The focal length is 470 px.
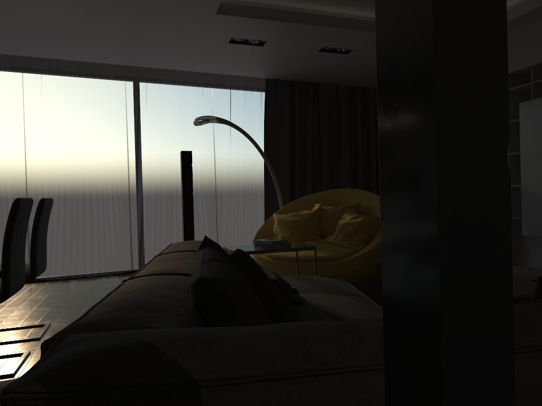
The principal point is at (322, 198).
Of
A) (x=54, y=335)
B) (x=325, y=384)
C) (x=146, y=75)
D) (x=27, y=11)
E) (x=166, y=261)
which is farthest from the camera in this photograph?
(x=146, y=75)

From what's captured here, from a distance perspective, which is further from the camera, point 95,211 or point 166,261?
point 95,211

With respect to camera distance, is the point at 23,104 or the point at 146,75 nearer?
the point at 23,104

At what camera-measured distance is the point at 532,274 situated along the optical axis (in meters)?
2.77

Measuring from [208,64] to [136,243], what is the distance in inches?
95.6

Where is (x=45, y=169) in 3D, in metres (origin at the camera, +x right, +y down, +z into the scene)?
(-3.23, -0.34, 5.43)

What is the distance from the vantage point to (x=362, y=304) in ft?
7.18

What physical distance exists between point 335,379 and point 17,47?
5.34 m

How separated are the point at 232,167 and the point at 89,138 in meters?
1.80

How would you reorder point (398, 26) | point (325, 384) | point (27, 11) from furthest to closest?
point (27, 11) → point (325, 384) → point (398, 26)

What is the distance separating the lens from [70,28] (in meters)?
4.22

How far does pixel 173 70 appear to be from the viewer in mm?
6122

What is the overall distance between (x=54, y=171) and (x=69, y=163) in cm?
19

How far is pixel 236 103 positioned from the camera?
21.4 ft

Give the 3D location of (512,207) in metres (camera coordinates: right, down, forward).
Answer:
(1.91, 0.09, 4.67)

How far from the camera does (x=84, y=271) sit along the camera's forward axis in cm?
567

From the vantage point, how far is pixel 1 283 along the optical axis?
8.22 feet

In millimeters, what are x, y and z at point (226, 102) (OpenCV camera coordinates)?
(-1309, -1321, 6395)

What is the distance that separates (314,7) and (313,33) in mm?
234

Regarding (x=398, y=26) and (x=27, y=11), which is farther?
(x=27, y=11)

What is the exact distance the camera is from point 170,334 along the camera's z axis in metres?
0.80

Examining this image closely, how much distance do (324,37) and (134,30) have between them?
5.87 feet

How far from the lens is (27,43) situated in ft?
15.0
